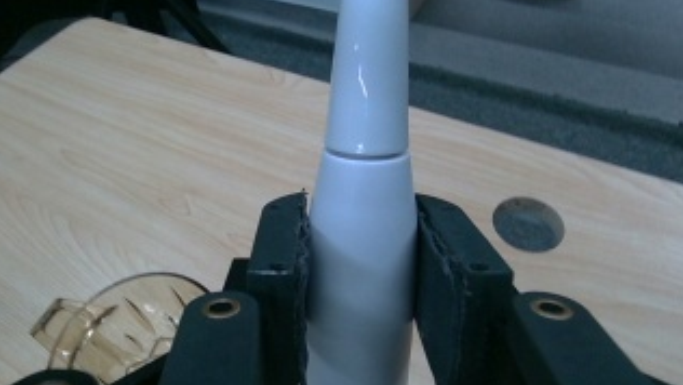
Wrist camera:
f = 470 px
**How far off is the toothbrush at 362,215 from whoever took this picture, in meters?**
0.087 m.

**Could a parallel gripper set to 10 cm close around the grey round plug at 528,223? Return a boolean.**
True

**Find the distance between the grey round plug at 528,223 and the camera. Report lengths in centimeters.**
33.9 cm.

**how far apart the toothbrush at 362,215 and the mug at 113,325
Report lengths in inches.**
7.1 in.

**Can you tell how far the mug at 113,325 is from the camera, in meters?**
0.223 m.

